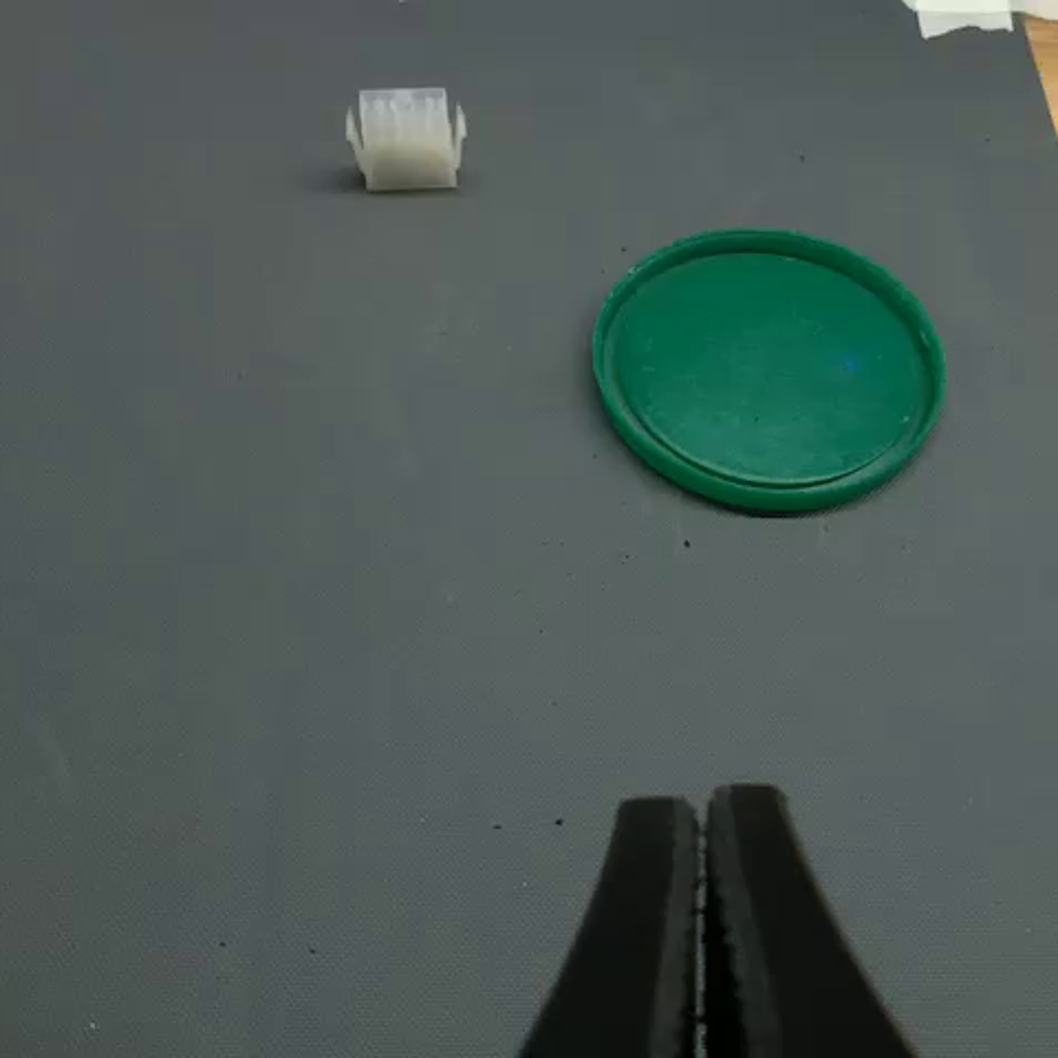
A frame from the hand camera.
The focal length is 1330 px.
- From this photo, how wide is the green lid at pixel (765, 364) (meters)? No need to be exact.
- About 0.08 meters.
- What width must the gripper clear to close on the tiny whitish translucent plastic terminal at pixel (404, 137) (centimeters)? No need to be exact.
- About 3 centimeters.
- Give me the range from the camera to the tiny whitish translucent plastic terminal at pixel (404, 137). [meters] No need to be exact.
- About 0.35 meters.
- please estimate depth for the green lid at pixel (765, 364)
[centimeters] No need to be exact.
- About 33 centimeters.
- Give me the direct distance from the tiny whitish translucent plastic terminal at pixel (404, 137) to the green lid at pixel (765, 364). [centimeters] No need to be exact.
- About 11 centimeters.
